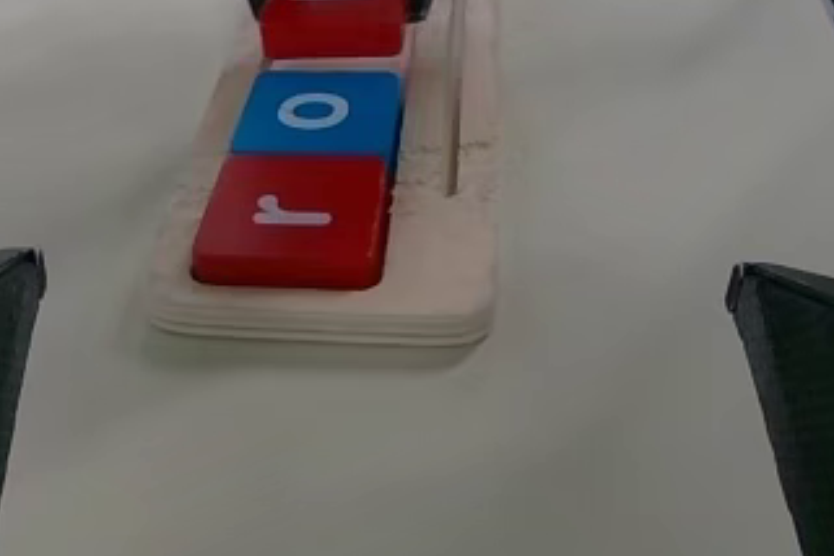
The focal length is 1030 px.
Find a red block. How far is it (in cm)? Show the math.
Pixel: (292, 222)
Edges: (204, 218), (386, 224)
Span in the image = √((386 - 204)² + (224 - 218)²) = 182 px
Real span ≈ 3.3 cm
Depth = focal length × real span / span in the image = 1030 × 3.3 / 182 = 18.7 cm
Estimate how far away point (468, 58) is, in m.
0.227
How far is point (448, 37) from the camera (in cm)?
23.5
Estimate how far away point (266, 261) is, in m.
0.176
